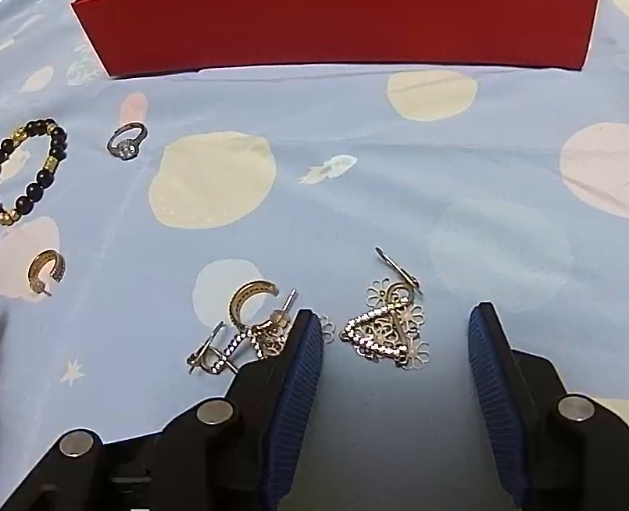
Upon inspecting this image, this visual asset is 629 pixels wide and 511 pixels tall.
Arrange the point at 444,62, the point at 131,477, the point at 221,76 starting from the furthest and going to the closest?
the point at 221,76 → the point at 444,62 → the point at 131,477

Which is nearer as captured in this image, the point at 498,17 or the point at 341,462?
the point at 341,462

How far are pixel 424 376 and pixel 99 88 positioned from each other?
0.218m

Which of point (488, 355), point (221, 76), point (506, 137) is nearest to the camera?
point (488, 355)

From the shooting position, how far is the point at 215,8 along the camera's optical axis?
18.2 cm

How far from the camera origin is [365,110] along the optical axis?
0.578 ft

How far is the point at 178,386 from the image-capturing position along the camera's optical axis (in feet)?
0.445

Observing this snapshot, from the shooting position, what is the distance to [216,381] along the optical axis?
0.439 ft

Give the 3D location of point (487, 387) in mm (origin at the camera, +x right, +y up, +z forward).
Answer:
(37, -30, 99)

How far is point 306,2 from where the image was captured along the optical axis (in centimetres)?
17.1

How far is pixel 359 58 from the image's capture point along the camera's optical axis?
19.1 cm

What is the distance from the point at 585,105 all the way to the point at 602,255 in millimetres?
67

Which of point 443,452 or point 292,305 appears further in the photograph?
point 292,305

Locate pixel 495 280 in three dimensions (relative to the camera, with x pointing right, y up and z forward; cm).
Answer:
(5.1, -0.8, 12.9)

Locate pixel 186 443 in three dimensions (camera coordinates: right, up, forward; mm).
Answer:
(-22, -31, 74)

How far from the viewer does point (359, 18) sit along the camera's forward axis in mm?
172

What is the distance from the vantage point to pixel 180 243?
0.163 m

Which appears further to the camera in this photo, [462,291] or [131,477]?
[462,291]

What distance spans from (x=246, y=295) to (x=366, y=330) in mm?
39

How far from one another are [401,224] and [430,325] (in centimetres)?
3.5

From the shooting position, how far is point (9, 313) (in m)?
0.166

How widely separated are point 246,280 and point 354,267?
0.034 m
